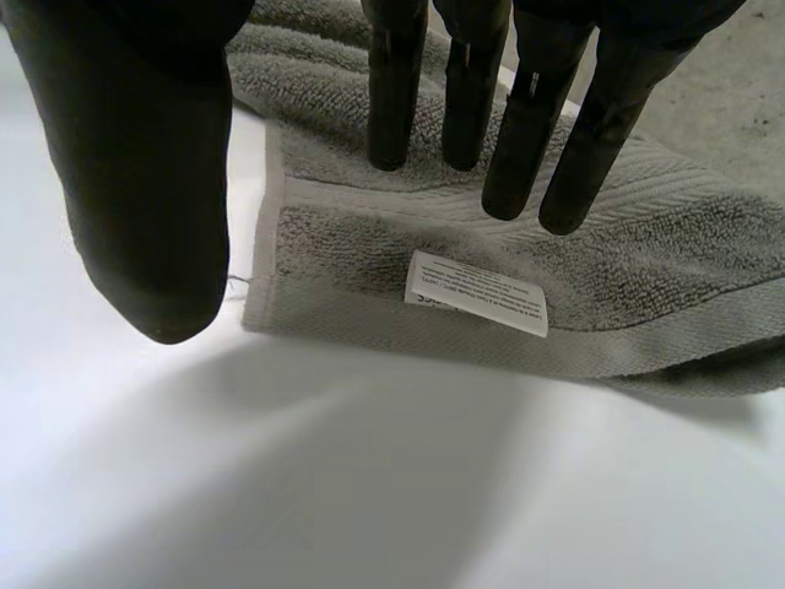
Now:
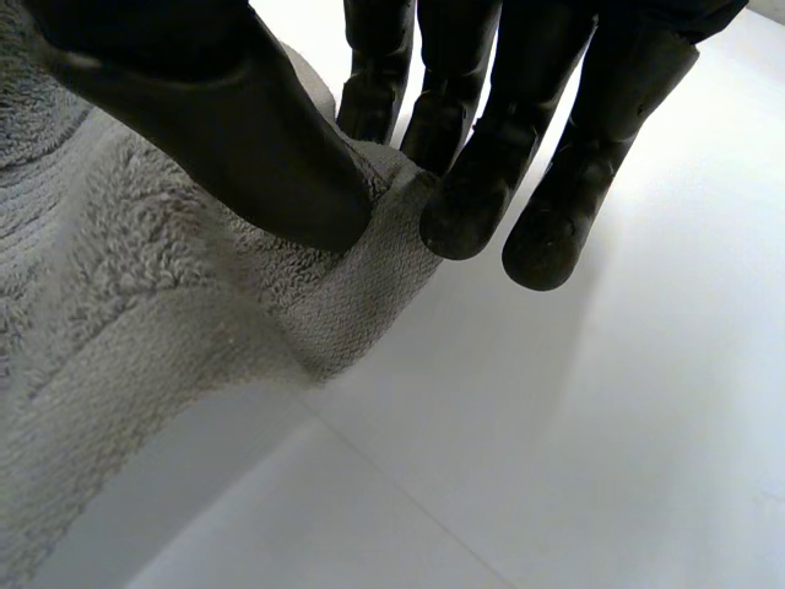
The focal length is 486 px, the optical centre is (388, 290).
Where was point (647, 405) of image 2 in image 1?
out of view
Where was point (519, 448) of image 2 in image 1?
out of view
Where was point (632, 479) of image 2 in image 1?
out of view
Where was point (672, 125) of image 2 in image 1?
out of view
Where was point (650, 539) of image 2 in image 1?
out of view
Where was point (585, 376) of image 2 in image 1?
out of view
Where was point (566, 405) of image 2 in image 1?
out of view
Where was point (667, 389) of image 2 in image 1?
out of view
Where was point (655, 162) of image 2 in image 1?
out of view
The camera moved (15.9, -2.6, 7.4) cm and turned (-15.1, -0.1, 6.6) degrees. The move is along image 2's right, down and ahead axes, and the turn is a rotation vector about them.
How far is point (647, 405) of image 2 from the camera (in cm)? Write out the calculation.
Match in image 1: out of view, so can't triangulate
Depth ~ 19.3 cm
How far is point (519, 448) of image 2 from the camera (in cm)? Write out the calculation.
Match in image 1: out of view, so can't triangulate
Depth ~ 17.5 cm
